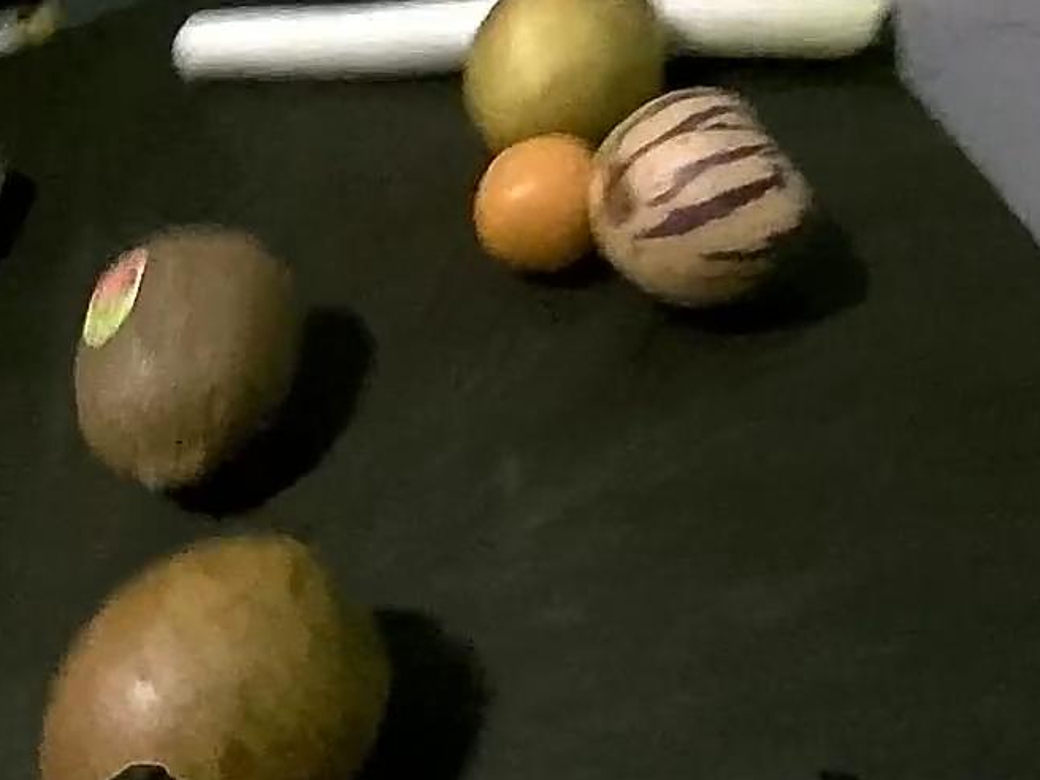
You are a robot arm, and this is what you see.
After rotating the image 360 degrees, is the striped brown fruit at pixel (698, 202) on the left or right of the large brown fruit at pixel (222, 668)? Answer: right
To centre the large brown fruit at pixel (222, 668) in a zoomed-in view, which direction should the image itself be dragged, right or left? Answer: right
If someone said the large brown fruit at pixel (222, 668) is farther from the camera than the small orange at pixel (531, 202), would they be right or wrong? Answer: wrong
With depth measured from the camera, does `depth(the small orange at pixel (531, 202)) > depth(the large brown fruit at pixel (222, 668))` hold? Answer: yes
